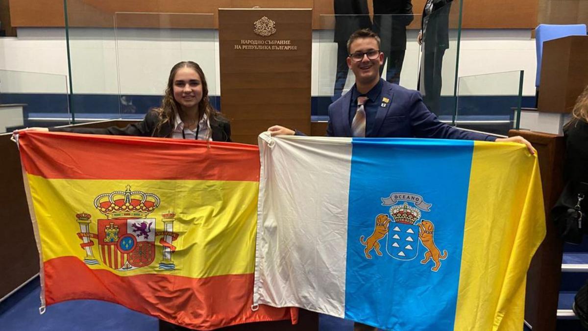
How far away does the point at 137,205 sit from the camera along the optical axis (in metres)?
1.85

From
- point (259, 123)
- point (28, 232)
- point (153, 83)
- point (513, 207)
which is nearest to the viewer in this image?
point (513, 207)

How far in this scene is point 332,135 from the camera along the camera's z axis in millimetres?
1994

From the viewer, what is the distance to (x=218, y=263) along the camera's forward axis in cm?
185

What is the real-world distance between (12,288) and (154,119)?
1.74 m

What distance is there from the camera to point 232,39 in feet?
10.5

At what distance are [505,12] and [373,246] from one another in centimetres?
658

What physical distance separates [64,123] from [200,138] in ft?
7.35

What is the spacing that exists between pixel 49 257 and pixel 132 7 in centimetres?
511

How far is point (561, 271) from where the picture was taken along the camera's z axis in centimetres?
216

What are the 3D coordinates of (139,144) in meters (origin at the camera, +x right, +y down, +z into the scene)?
(-0.75, -0.10, 1.85)

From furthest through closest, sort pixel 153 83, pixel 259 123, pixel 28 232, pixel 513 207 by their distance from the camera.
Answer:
1. pixel 153 83
2. pixel 259 123
3. pixel 28 232
4. pixel 513 207

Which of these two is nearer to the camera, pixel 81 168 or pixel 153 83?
pixel 81 168

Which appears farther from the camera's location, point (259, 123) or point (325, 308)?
point (259, 123)

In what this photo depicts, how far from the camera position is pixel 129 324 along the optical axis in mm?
2398

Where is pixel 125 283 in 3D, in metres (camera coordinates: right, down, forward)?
(-0.83, 0.58, 1.87)

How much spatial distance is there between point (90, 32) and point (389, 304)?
404 centimetres

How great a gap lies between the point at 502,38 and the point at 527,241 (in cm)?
636

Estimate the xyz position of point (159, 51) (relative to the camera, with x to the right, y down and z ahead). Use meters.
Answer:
(-1.48, -1.26, 4.20)

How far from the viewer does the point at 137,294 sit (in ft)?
6.14

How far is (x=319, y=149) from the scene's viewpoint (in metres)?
1.79

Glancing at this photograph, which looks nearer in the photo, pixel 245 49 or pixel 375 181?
pixel 375 181

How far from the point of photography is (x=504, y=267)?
1.64 metres
